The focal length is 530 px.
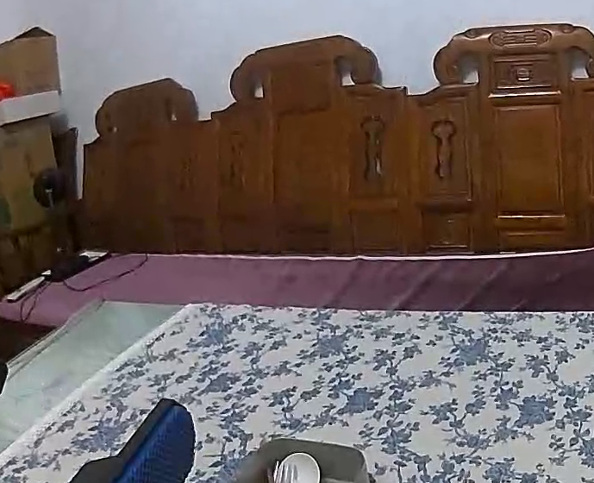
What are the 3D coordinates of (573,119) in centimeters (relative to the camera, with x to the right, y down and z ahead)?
(75.9, -35.2, 131.3)

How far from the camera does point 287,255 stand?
1.74 metres

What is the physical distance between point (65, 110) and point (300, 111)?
1253mm

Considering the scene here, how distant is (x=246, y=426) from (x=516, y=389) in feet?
1.20

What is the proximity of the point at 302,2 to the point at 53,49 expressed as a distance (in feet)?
4.21

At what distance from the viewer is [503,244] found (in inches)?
56.22

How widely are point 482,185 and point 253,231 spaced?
77.8cm

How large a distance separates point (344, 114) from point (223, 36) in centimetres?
56.3

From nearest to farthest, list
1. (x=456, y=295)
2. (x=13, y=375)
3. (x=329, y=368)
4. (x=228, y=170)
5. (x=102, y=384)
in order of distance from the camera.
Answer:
(x=329, y=368) < (x=102, y=384) < (x=13, y=375) < (x=456, y=295) < (x=228, y=170)

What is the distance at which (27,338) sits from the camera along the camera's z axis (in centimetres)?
158.9

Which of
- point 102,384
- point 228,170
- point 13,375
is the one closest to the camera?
point 102,384

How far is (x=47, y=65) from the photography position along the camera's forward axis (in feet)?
7.12

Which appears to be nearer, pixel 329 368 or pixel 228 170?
pixel 329 368

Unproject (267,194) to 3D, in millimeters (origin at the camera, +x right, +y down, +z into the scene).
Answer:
(-100, -156, 1775)

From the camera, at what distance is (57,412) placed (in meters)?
0.78

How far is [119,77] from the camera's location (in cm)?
206.5

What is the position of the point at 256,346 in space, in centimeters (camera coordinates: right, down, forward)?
(-7.2, 17.7, 90.0)

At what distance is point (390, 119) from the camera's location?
1.57 m

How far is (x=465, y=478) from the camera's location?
50.8cm

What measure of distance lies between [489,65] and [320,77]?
534 millimetres

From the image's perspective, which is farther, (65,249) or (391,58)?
(65,249)

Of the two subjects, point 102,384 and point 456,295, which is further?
point 456,295

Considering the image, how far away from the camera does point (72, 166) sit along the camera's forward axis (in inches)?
89.52
